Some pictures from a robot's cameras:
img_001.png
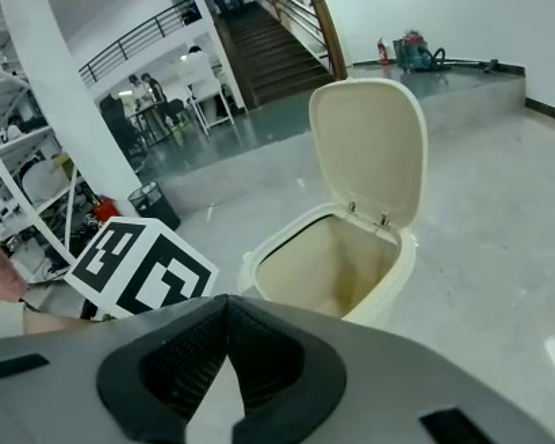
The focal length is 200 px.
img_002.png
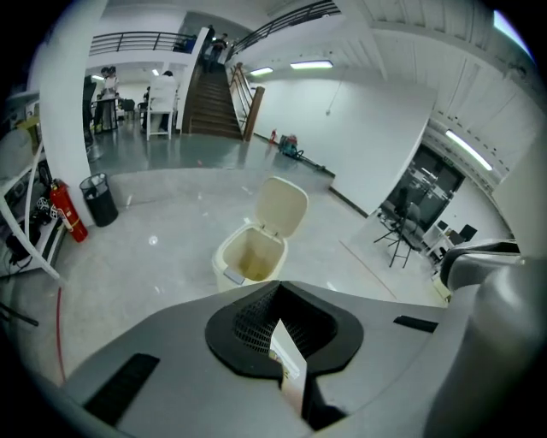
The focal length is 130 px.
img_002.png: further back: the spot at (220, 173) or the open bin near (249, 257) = the spot at (220, 173)
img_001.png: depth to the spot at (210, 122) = 2.34m
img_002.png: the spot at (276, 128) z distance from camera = 3.55m
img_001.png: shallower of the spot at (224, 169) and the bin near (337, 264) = the bin near (337, 264)
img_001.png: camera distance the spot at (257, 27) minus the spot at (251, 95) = 0.93m
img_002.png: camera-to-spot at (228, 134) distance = 2.55m
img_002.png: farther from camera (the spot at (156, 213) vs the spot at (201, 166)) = the spot at (201, 166)
